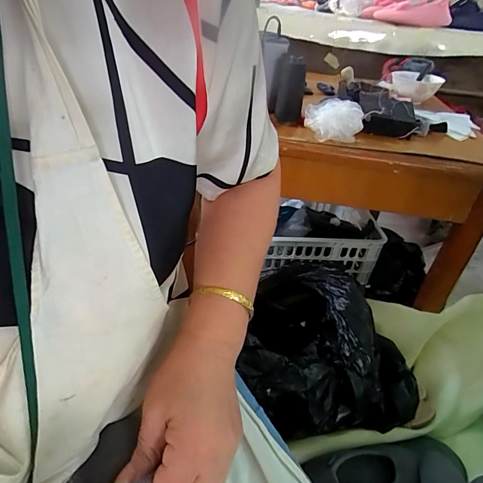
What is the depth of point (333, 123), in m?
0.604
